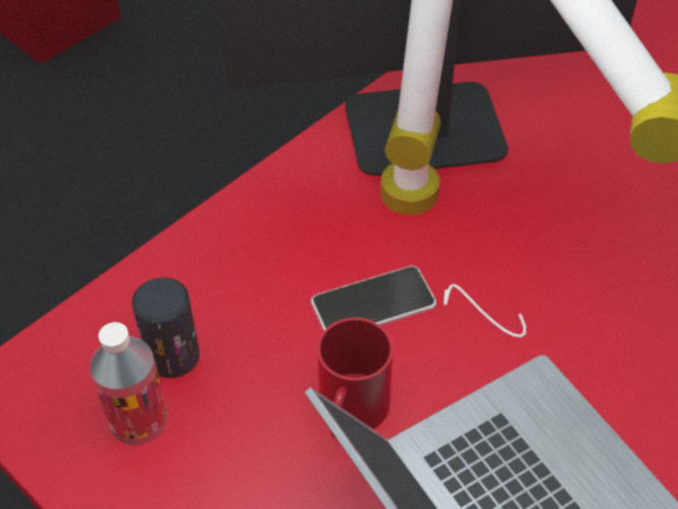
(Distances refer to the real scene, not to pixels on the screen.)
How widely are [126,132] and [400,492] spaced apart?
5.711 ft

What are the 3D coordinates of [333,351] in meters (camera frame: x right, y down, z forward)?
(-0.007, 0.114, 1.230)

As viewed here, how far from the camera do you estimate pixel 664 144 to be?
103.8 cm

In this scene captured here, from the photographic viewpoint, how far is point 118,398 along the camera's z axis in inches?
45.13

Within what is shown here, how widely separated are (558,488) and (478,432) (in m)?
0.109

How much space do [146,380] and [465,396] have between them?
1.233ft

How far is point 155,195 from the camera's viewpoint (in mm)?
2444

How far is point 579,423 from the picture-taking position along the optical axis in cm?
122.4

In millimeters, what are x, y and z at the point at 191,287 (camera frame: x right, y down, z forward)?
(-193, 43, 1374)

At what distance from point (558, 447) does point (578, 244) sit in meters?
0.322

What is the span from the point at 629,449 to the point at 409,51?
531mm

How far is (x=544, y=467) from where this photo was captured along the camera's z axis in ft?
3.895

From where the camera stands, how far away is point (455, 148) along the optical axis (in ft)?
4.985

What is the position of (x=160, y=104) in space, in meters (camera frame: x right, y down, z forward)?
(-0.448, -0.377, 2.645)

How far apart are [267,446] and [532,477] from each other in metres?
0.303

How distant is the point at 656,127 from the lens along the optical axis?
1.025 metres

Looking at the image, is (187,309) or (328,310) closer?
(187,309)

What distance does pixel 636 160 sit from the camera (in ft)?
4.972

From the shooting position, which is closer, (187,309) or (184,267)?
(187,309)

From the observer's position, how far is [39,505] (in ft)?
3.866
